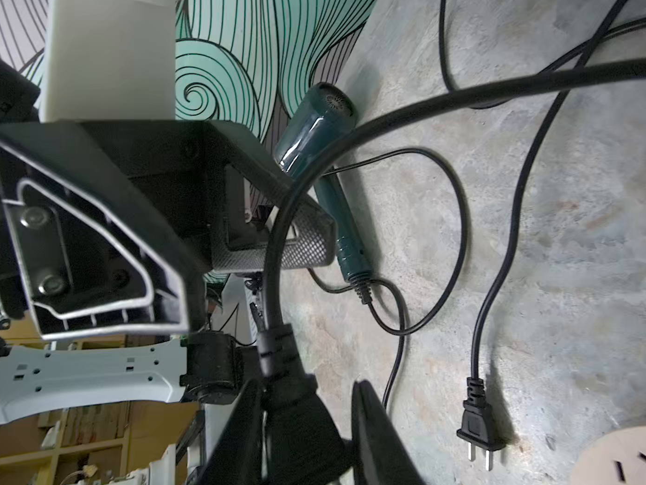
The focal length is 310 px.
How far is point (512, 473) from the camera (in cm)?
20.9
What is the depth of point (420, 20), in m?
0.335
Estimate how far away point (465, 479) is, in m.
0.235
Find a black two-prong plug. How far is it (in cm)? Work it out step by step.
Position in the image: (478, 434)
Endpoints: (456, 432), (493, 419)
Span in the image = √((493 − 456)² + (432 − 419)²) = 39 px
Real span ≈ 2.8 cm
Depth = focal length × real span ÷ span in the image = 310 × 2.8 ÷ 39 = 22.3 cm
